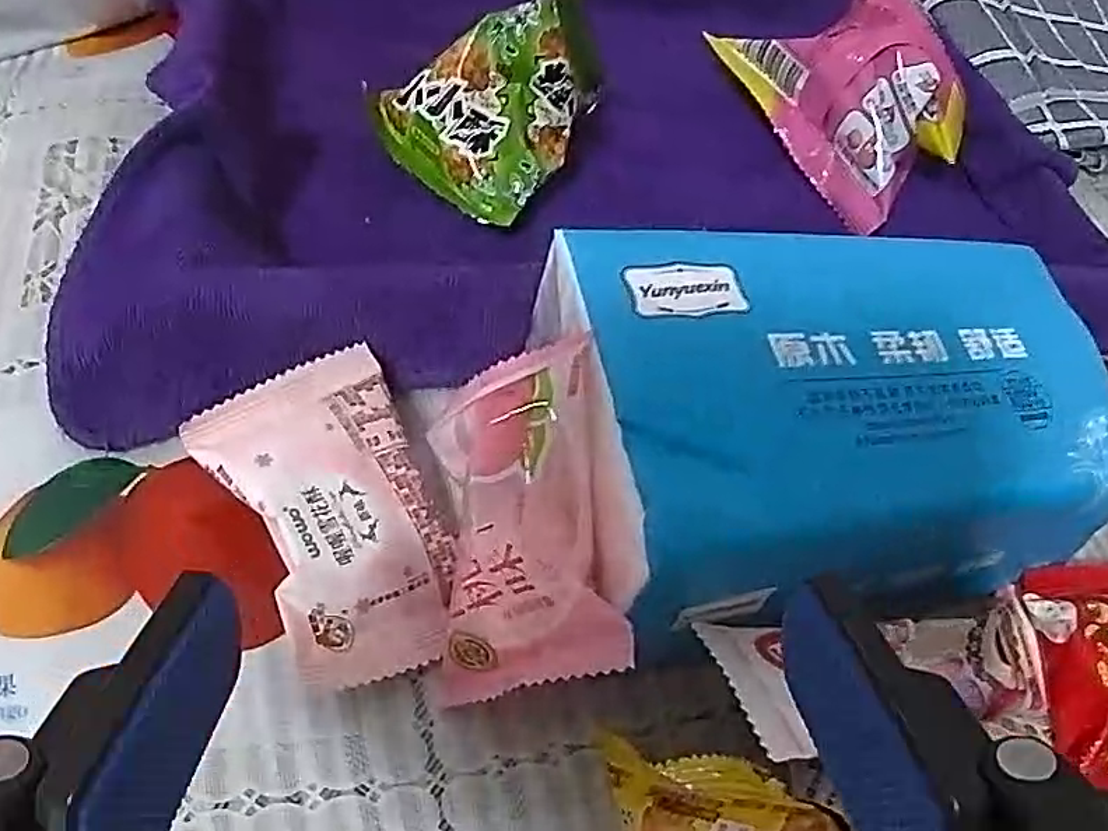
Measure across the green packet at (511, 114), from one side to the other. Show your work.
True size: about 5.3 cm
Edge pixels: (458, 37), (553, 175)
Size in pixels = sqrt((553 - 458)^2 + (175 - 37)^2) = 168 px
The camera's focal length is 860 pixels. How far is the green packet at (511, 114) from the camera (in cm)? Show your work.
Distance from the camera = focal length * true size / size in pixels = 860 * 5.3 / 168 = 27.1 cm
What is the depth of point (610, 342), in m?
0.175
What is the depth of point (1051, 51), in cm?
38.2
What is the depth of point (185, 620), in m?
0.096
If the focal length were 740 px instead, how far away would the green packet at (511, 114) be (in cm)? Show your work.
Distance from the camera = focal length * true size / size in pixels = 740 * 5.3 / 168 = 23.3 cm
